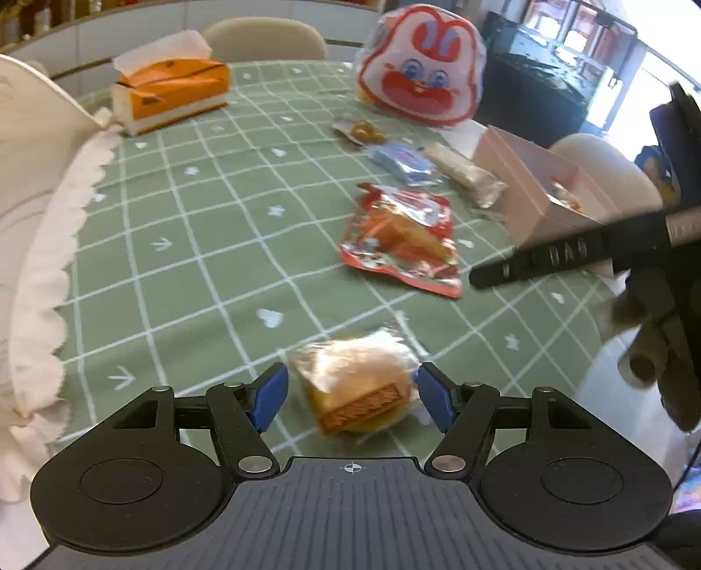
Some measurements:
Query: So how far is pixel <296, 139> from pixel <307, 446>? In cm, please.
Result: 33.8 centimetres.
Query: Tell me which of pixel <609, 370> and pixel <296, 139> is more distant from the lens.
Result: Pixel <296, 139>.
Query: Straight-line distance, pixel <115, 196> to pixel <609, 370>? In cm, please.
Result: 49.5 centimetres.
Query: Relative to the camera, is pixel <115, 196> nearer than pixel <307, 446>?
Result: Nope.
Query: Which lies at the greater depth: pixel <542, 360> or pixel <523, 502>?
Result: Pixel <542, 360>.
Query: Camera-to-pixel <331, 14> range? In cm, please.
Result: 102.2 centimetres.
